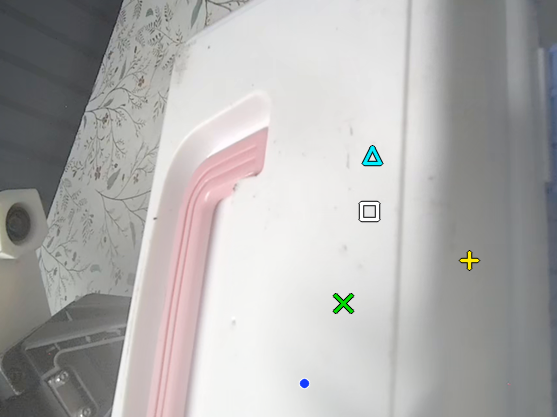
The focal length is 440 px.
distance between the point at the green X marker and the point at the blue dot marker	2 cm
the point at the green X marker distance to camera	11 cm
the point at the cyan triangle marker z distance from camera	12 cm
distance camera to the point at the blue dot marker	12 cm
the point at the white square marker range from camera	11 cm
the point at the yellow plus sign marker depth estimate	11 cm
